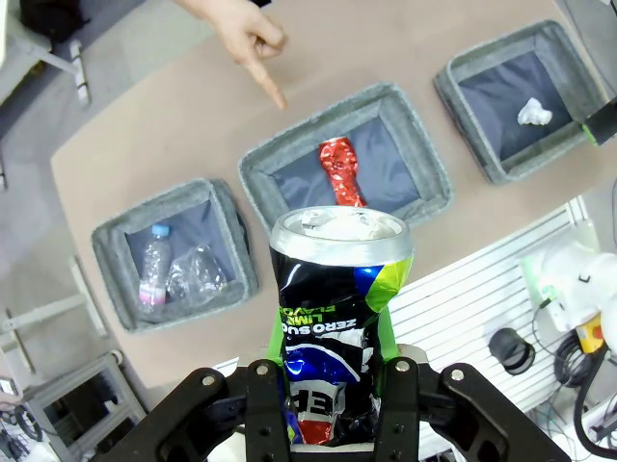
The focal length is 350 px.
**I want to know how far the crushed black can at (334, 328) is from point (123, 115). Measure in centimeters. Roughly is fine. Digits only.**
72

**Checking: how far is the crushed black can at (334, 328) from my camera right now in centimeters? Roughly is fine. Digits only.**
11

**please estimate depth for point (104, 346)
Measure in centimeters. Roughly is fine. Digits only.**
167

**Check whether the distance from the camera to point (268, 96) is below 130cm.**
Yes.

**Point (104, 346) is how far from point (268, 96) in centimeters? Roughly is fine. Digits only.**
177

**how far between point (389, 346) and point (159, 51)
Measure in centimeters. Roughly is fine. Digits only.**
191

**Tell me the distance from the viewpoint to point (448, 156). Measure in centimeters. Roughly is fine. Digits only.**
57

